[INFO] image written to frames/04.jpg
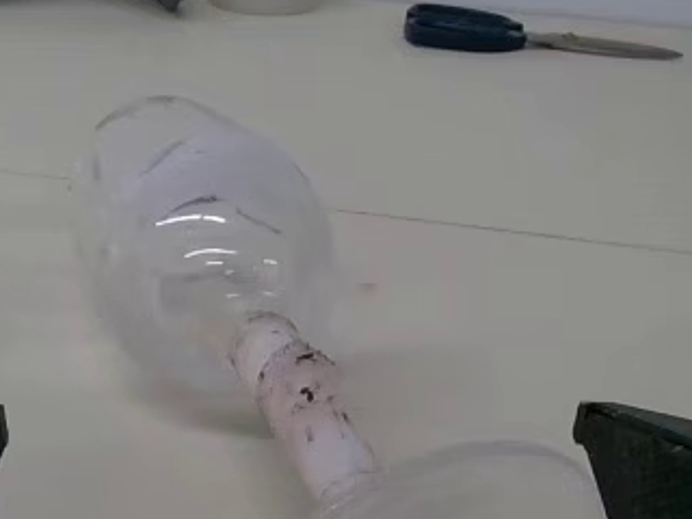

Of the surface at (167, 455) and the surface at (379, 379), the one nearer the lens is the surface at (167, 455).
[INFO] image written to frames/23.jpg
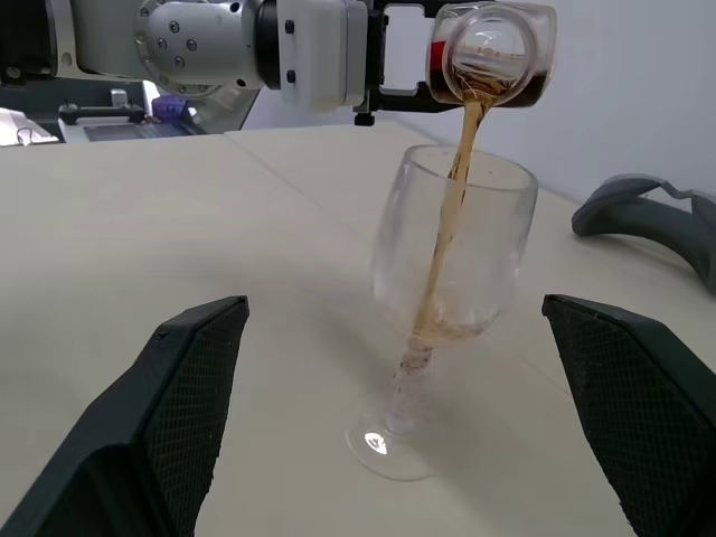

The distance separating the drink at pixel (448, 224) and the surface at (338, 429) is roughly 16 cm.
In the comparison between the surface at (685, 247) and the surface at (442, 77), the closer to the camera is the surface at (442, 77).
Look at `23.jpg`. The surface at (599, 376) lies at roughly 8 cm from the camera.
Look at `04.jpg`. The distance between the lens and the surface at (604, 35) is 67 cm.
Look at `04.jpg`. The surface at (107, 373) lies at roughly 23 cm from the camera.
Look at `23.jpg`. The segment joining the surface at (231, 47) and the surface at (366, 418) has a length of 23 cm.
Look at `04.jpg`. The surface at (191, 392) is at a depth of 23 cm.
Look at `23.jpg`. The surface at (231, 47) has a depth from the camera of 23 cm.
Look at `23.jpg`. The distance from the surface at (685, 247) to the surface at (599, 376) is 52 cm.
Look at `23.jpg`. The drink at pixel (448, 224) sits 17 cm from the camera.
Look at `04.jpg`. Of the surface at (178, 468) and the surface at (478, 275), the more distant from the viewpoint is the surface at (478, 275).
